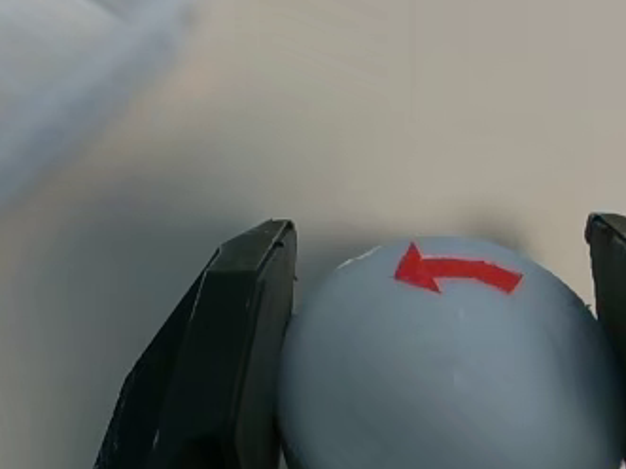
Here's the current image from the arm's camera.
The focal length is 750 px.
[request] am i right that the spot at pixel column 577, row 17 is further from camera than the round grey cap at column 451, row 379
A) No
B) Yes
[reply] B)
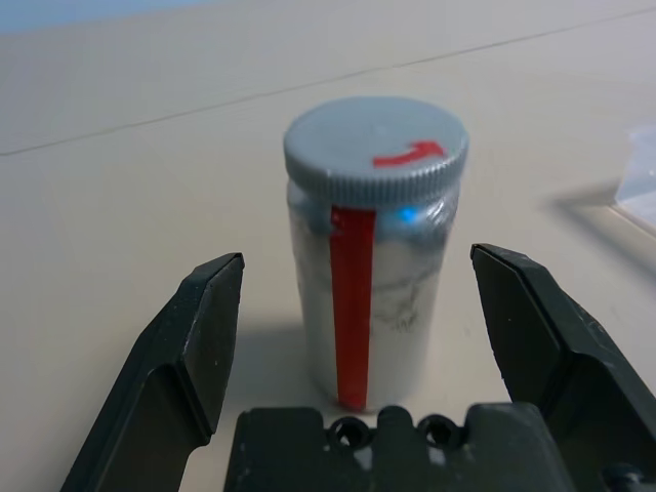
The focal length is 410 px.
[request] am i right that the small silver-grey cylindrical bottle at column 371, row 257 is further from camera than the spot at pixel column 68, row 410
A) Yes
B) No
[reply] B)
